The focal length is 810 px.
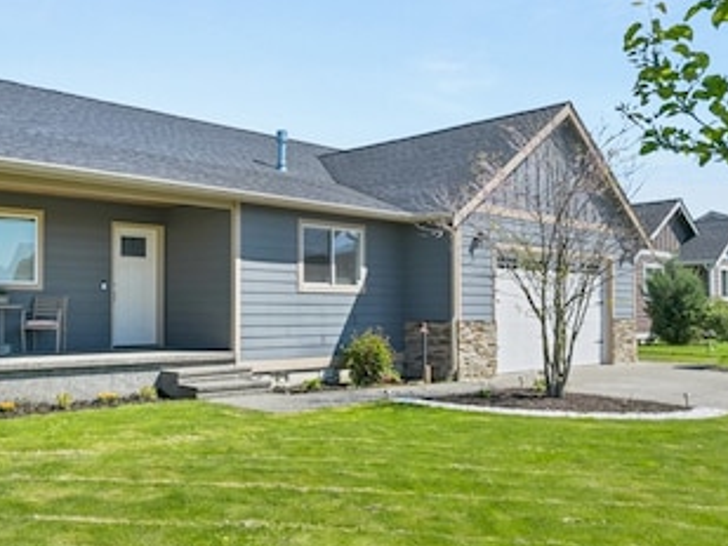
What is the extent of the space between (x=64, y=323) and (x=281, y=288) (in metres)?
3.45

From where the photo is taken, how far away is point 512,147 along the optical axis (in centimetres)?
1616

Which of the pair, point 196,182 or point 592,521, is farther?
point 196,182

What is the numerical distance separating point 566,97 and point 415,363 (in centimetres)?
651

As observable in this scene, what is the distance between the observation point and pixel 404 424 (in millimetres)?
9293

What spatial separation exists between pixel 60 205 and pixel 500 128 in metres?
9.15

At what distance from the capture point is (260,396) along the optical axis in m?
11.4

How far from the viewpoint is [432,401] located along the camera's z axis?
1131 cm

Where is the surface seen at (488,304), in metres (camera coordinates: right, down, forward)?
(2.28, 0.57, 15.52)

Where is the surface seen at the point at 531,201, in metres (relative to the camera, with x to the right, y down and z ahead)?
(3.27, -1.45, 16.54)

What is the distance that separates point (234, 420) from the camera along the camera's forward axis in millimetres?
9206

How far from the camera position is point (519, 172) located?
53.6ft

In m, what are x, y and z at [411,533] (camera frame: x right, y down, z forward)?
(0.27, 1.60, 5.13)

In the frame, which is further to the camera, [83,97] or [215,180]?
[83,97]

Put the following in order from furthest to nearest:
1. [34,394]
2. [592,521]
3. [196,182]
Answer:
1. [196,182]
2. [34,394]
3. [592,521]

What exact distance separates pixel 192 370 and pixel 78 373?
172 centimetres

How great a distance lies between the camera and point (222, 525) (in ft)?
16.6

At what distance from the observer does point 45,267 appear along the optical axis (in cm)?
1173

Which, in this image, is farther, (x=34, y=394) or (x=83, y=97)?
(x=83, y=97)

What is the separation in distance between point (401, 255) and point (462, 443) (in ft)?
24.6

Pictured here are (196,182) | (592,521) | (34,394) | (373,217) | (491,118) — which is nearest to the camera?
(592,521)

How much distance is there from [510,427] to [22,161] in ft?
21.3

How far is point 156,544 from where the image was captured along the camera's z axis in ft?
15.3
